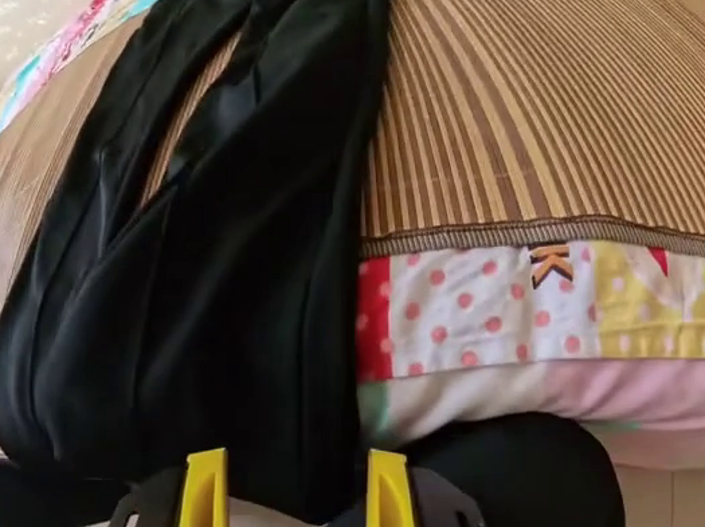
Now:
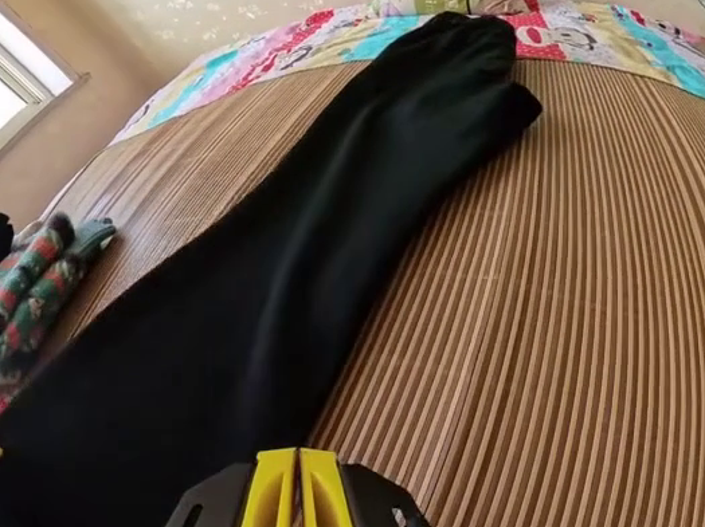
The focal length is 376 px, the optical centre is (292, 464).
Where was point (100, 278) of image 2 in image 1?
out of view
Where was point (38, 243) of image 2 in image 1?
out of view
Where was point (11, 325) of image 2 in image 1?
out of view
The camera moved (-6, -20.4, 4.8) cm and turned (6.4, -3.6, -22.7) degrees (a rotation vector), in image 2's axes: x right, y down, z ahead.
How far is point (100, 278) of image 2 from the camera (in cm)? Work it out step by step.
Same point in image 1: out of view, so can't triangulate
Estimated depth: about 56.0 cm
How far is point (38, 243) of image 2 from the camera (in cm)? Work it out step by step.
Same point in image 1: out of view, so can't triangulate
Estimated depth: about 50.5 cm
